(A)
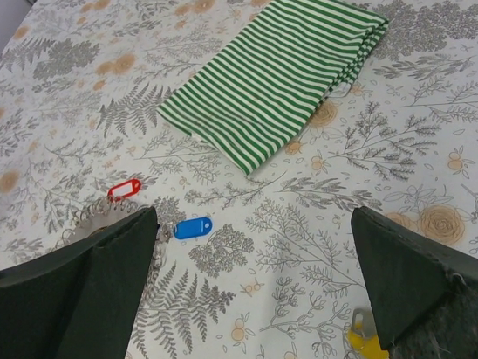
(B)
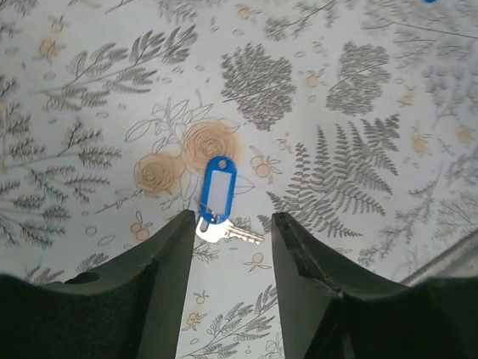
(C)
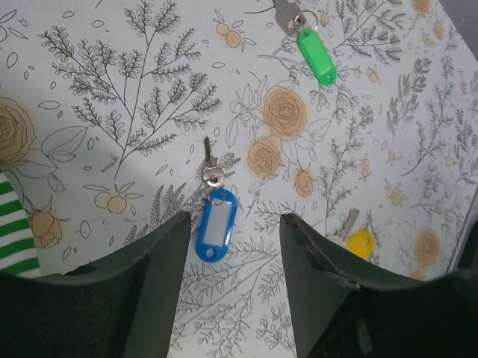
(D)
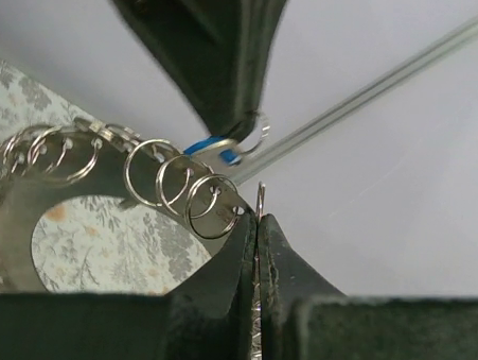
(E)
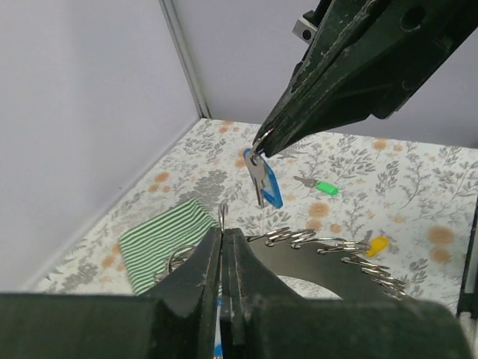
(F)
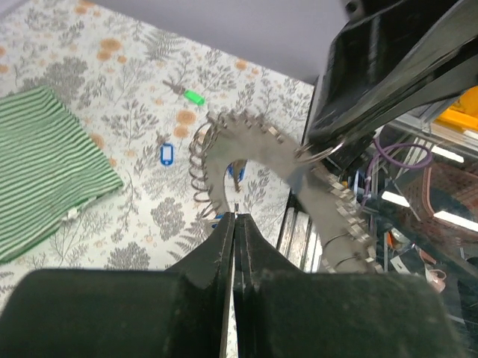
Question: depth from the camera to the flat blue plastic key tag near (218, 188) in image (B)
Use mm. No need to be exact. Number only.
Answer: 236

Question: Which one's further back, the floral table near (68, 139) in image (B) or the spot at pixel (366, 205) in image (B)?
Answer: spot at pixel (366, 205) in image (B)

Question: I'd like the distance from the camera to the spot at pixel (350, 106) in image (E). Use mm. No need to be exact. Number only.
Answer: 190

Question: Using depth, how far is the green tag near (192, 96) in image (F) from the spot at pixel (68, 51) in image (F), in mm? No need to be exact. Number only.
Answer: 285

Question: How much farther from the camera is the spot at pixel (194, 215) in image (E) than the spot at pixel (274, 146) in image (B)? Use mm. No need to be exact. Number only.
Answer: 450

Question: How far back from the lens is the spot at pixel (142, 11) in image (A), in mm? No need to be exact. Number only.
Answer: 643

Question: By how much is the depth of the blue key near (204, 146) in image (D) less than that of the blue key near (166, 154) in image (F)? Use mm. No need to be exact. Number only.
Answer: 386

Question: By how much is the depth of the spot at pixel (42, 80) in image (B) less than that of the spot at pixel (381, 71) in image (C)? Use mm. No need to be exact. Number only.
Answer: 75

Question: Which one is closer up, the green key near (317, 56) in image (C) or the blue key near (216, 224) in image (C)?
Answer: blue key

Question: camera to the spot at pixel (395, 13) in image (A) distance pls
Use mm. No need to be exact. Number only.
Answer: 435

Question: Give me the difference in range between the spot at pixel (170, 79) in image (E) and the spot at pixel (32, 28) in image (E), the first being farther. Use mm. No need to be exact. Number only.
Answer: 319

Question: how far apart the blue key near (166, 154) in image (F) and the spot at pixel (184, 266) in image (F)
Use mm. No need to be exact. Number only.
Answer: 476

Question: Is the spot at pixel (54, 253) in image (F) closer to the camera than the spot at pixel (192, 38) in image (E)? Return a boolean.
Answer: True

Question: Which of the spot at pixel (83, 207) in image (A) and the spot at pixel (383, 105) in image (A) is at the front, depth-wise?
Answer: spot at pixel (383, 105) in image (A)

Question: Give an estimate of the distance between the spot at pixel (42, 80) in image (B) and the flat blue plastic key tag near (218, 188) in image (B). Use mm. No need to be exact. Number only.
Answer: 129

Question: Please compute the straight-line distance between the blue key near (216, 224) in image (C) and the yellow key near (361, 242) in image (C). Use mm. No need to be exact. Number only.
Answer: 132

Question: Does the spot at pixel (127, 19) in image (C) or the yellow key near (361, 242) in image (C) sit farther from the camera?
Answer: yellow key near (361, 242) in image (C)

